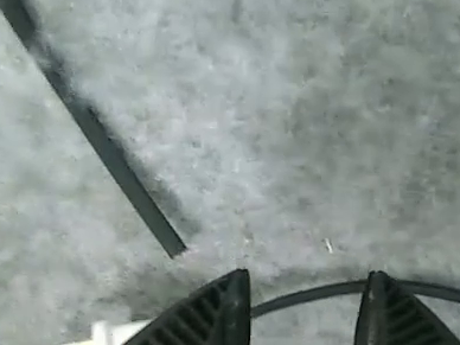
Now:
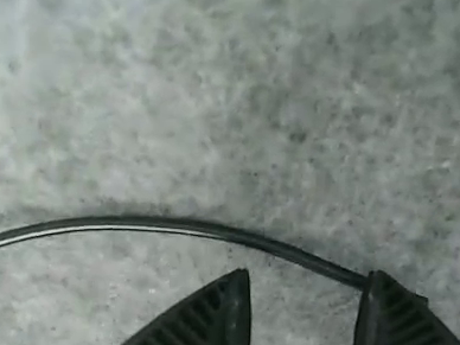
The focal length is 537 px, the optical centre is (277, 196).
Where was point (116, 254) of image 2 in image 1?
hidden
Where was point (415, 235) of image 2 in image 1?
out of view
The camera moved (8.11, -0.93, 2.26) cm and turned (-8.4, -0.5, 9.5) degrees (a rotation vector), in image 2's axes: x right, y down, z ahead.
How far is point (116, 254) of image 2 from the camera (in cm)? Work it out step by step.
Same point in image 1: hidden, so can't triangulate
Depth ≈ 13.5 cm
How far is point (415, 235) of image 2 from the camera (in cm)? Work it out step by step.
Same point in image 1: out of view, so can't triangulate
Depth ≈ 12.9 cm
